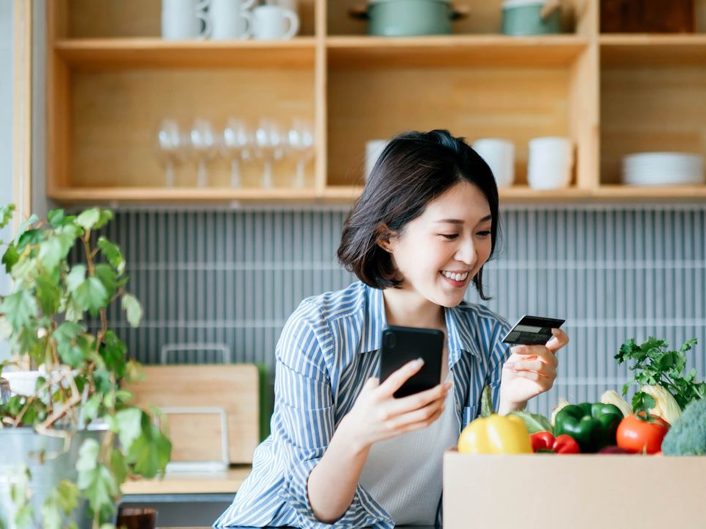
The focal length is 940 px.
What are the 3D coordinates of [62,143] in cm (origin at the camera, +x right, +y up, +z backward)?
(-86, 36, -280)

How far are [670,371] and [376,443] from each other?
1.51 ft

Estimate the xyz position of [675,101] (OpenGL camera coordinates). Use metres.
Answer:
(1.00, 0.50, -2.90)

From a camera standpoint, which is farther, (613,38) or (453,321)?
(613,38)

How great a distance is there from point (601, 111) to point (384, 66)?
2.26ft

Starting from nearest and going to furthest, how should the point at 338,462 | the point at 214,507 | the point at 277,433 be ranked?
the point at 338,462 < the point at 277,433 < the point at 214,507

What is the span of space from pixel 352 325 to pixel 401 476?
0.25 m

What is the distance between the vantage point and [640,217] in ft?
9.53

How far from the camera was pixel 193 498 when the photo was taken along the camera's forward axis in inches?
94.6

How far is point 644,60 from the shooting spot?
9.29 feet

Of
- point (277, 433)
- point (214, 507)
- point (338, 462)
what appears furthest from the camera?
point (214, 507)

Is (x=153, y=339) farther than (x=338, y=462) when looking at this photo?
Yes

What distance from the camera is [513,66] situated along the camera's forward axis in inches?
114

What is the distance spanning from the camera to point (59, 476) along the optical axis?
3.07 ft

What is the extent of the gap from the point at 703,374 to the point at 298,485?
1.96m

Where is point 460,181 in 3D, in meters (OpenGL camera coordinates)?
(0.16, 0.12, -1.40)

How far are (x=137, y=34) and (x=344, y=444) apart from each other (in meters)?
2.07

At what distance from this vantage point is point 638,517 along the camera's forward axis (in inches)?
38.1

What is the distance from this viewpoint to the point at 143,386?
261cm

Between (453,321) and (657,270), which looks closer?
(453,321)

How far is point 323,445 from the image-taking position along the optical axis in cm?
135

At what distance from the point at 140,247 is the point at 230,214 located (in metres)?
0.30

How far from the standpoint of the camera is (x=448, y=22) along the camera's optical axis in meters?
2.70
